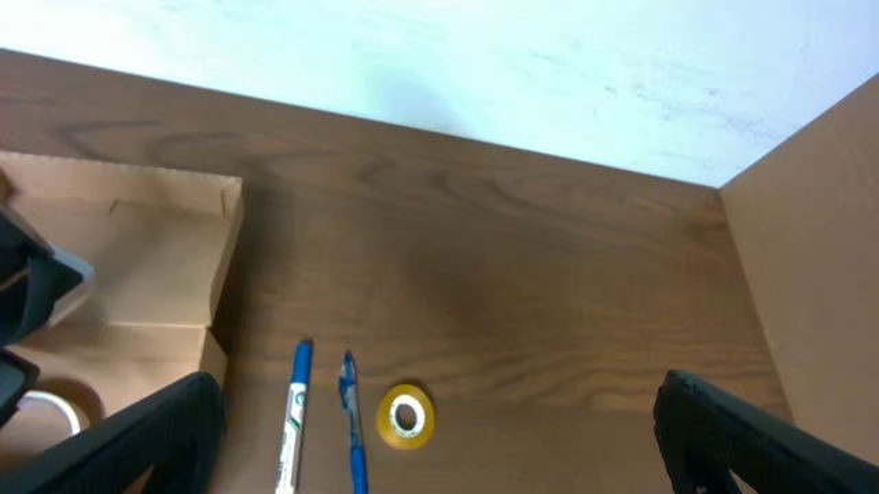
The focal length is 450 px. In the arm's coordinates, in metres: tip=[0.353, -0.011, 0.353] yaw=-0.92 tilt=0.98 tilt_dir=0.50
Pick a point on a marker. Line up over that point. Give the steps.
Marker: pixel (294, 420)
Where the gripper would land: (345, 484)
Offset right in the picture ≈ -0.052 m
Offset up in the picture ≈ 0.049 m
Picture right, in the arm's axes = (cos(yaw), sin(yaw)) = (cos(-0.92), sin(-0.92)) = (0.606, -0.796)
Picture up, in the arm's axes = (-sin(yaw), cos(yaw)) = (0.796, 0.606)
Move = offset right * picture right + offset up * picture up = -0.052 * (0.606, -0.796) + 0.049 * (0.796, 0.606) = (0.007, 0.071) m
Target = tip + move = (0.353, -0.011) + (0.007, 0.071) = (0.360, 0.060) m
Length of the move = sqrt(0.007^2 + 0.071^2) = 0.071 m
Lined up before moving (within 0.02 m)? 0.071 >= 0.02, so no
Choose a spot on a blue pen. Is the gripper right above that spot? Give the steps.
Blue pen: pixel (349, 372)
Where the gripper would land: (345, 484)
Offset right in the picture ≈ -0.007 m
Offset up in the picture ≈ 0.098 m
Picture right, in the arm's axes = (cos(yaw), sin(yaw)) = (cos(-0.92), sin(-0.92)) = (0.606, -0.796)
Picture up, in the arm's axes = (-sin(yaw), cos(yaw)) = (0.796, 0.606)
Move = offset right * picture right + offset up * picture up = -0.007 * (0.606, -0.796) + 0.098 * (0.796, 0.606) = (0.074, 0.065) m
Target = tip + move = (0.353, -0.011) + (0.074, 0.065) = (0.427, 0.054) m
Length of the move = sqrt(0.074^2 + 0.065^2) = 0.098 m
Lined up (within 0.02 m)? 0.098 >= 0.02, so no
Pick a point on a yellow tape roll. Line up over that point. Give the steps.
Yellow tape roll: pixel (407, 438)
Where the gripper would land: (345, 484)
Offset right in the picture ≈ 0.052 m
Offset up in the picture ≈ 0.038 m
Picture right, in the arm's axes = (cos(yaw), sin(yaw)) = (cos(-0.92), sin(-0.92)) = (0.606, -0.796)
Picture up, in the arm's axes = (-sin(yaw), cos(yaw)) = (0.796, 0.606)
Move = offset right * picture right + offset up * picture up = 0.052 * (0.606, -0.796) + 0.038 * (0.796, 0.606) = (0.062, -0.018) m
Target = tip + move = (0.353, -0.011) + (0.062, -0.018) = (0.415, -0.029) m
Length of the move = sqrt(0.062^2 + (-0.018)^2) = 0.065 m
Lined up before moving (within 0.02 m)? 0.065 >= 0.02, so no
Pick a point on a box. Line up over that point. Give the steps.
Box: pixel (144, 220)
Where the gripper would land: (345, 484)
Offset right in the picture ≈ -0.206 m
Offset up in the picture ≈ 0.202 m
Picture right, in the arm's axes = (cos(yaw), sin(yaw)) = (cos(-0.92), sin(-0.92)) = (0.606, -0.796)
Picture up, in the arm's axes = (-sin(yaw), cos(yaw)) = (0.796, 0.606)
Move = offset right * picture right + offset up * picture up = -0.206 * (0.606, -0.796) + 0.202 * (0.796, 0.606) = (0.036, 0.286) m
Target = tip + move = (0.353, -0.011) + (0.036, 0.286) = (0.389, 0.275) m
Length of the move = sqrt(0.036^2 + 0.286^2) = 0.288 m
Lined up before moving (within 0.02 m)? 0.288 >= 0.02, so no
